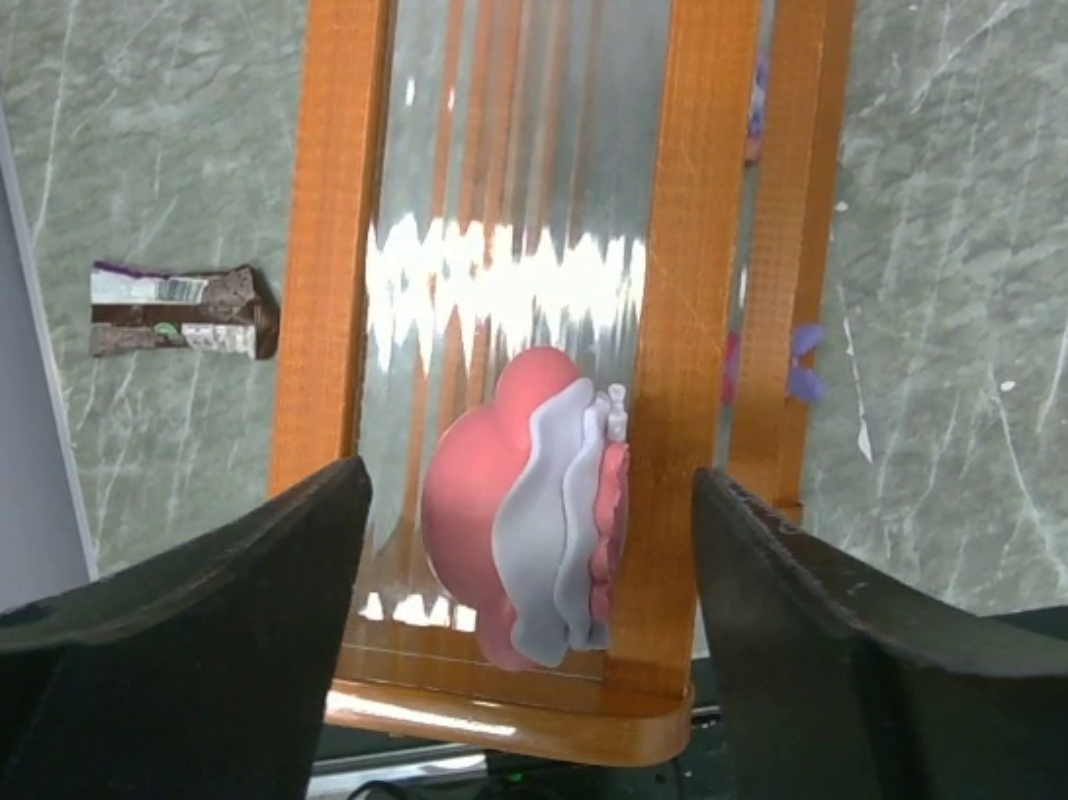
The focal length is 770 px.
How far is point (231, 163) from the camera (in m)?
0.486
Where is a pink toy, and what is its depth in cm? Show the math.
Location: (525, 488)
Opposite edges: (421, 502), (624, 514)
Size in the image = √((624 − 421)² + (514 − 502)²) = 203 px
Actual size ≈ 4.2 cm
Distance = focal length × actual size / size in the image = 770 × 4.2 / 203 = 15.9 cm
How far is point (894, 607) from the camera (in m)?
0.079
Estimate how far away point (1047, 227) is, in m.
0.440
